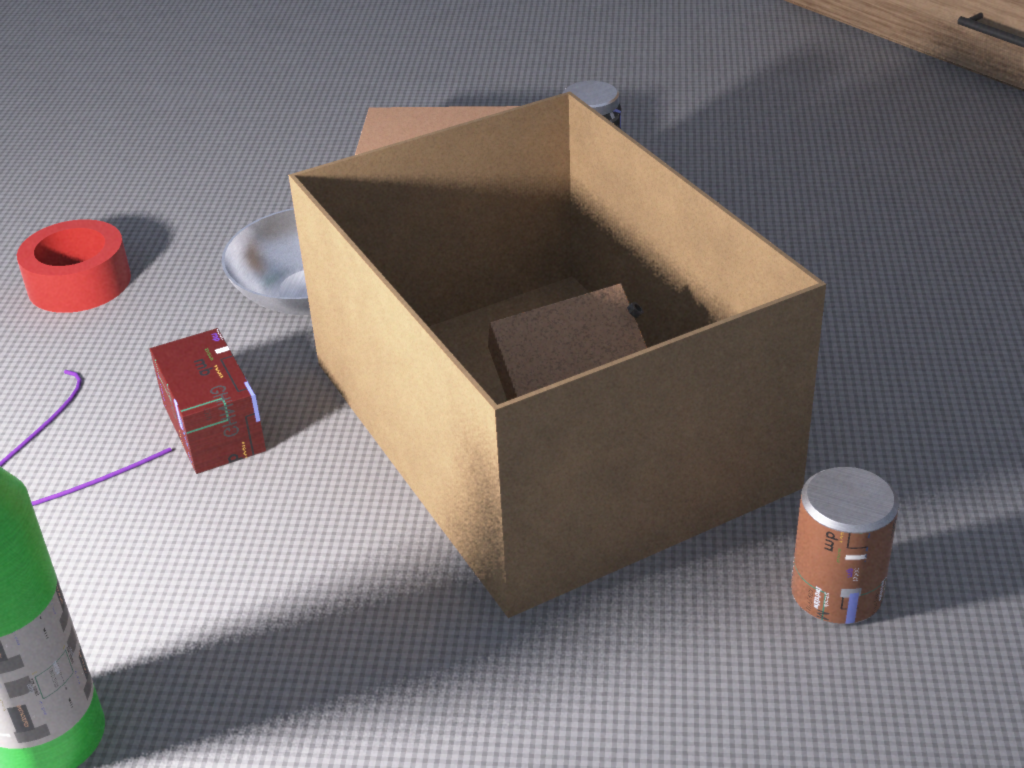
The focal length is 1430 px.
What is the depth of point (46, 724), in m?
1.03
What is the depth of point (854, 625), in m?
1.15
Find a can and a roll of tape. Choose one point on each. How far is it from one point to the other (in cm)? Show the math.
Can: at (843, 544), depth ≈ 109.0 cm
Roll of tape: at (76, 279), depth ≈ 151.8 cm
Difference in the image plane ≈ 75.1 cm
Depth difference = 151.8 - 109.0 = 42.8 cm
Total distance = sqrt(difference in the image plane^2 + depth difference^2) = sqrt(75.1^2 + 42.8^2) = 86.4 cm
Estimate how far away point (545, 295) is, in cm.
152.3
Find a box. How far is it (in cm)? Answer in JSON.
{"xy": [208, 400], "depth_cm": 129.8}
